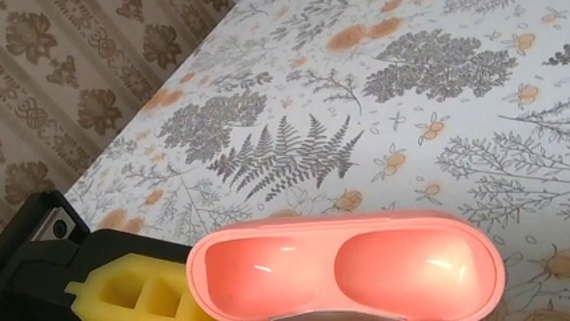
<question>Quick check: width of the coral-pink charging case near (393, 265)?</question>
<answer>Around 18 mm across.</answer>
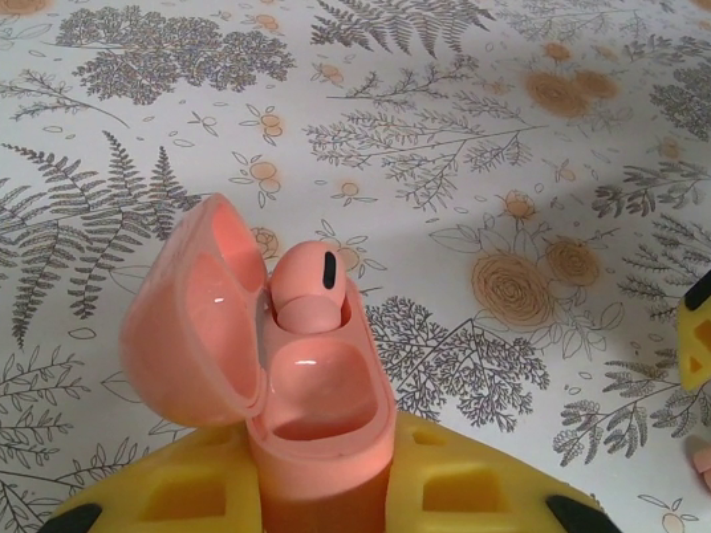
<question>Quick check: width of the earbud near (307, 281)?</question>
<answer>Around 14 mm across.</answer>
